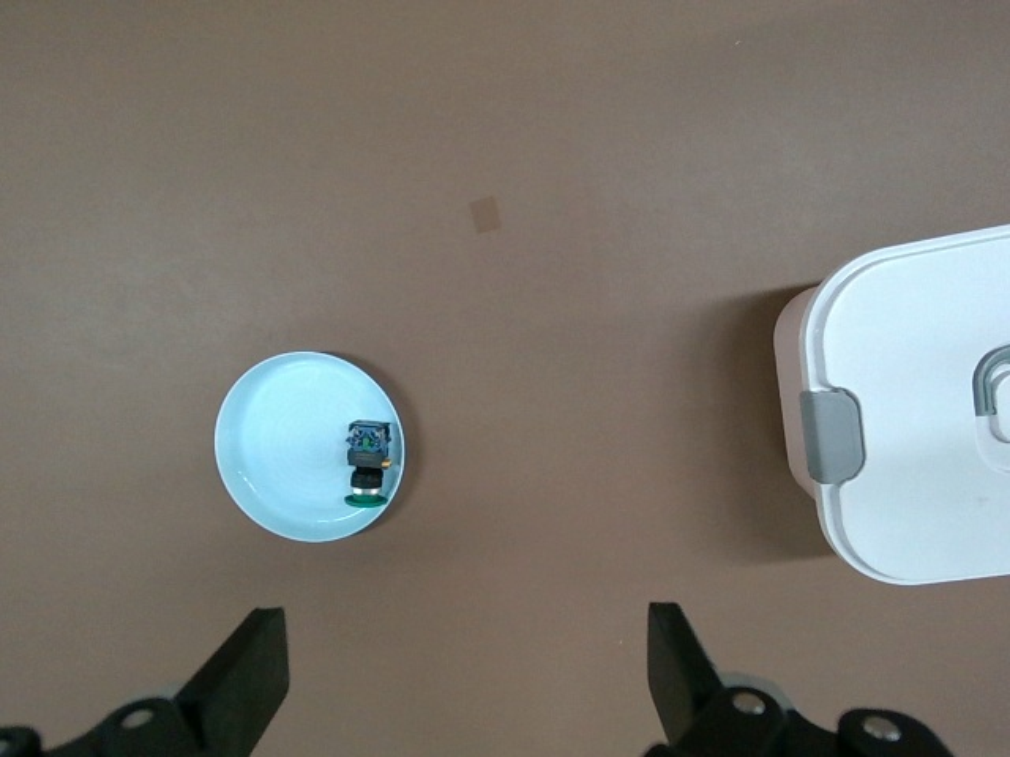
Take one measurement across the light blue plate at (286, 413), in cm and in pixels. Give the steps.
Real size ≈ 18.3 cm
Opposite edges: (310, 352), (310, 541)
Apparent size = 541 − 352 = 189 px
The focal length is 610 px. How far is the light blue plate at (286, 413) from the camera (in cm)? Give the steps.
Distance from the camera = focal length × real size / apparent size = 610 × 18.3 / 189 = 59.1 cm
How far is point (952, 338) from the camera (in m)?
0.403
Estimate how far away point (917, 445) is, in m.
0.412
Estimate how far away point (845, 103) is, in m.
0.529
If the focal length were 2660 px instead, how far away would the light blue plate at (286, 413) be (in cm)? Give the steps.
Distance from the camera = focal length × real size / apparent size = 2660 × 18.3 / 189 = 257.6 cm
